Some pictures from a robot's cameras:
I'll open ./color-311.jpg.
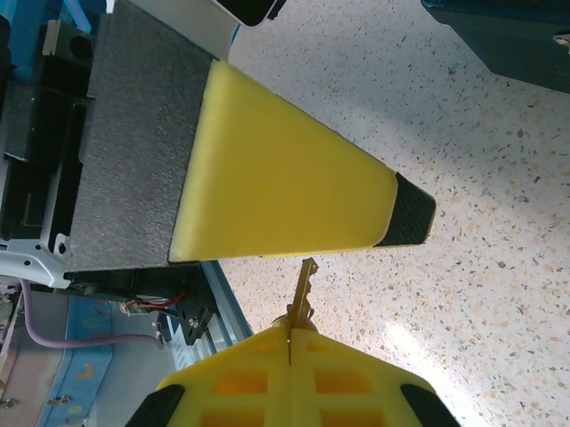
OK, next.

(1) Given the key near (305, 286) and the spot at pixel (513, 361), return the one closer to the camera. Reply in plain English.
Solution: That's the key near (305, 286).
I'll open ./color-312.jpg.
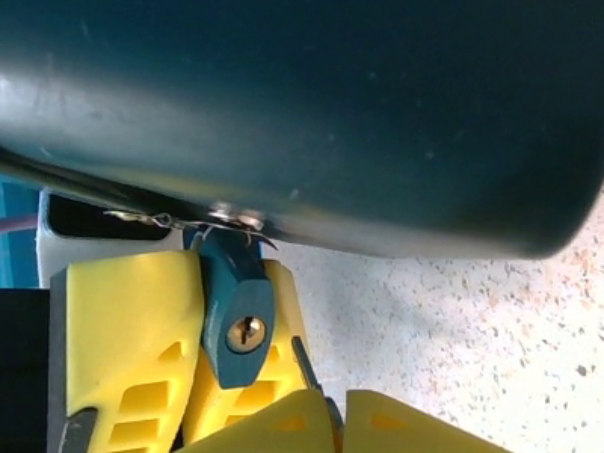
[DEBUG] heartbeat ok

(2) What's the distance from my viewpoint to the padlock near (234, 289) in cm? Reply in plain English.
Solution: It's about 11.9 centimetres away.
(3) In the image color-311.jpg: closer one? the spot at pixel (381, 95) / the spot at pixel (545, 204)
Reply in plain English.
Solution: The nearer one is the spot at pixel (545, 204).
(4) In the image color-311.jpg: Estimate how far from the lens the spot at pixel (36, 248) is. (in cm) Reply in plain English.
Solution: Roughly 36.1 centimetres.
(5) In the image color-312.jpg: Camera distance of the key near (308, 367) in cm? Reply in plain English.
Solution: Its depth is about 14.4 centimetres.
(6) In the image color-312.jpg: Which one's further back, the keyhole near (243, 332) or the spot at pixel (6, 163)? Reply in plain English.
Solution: Looks like the keyhole near (243, 332).
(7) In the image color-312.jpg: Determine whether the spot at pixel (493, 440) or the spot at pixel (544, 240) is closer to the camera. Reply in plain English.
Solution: Looks like the spot at pixel (544, 240).
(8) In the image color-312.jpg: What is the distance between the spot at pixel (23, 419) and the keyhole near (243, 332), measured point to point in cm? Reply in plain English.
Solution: It's about 8.6 centimetres.
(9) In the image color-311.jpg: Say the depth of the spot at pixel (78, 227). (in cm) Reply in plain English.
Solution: It's about 7.0 centimetres away.
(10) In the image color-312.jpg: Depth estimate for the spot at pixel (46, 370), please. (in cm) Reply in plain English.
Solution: Looks like 17.9 centimetres.
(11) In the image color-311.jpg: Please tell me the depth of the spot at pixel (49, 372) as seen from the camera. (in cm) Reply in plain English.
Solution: About 65.0 centimetres.
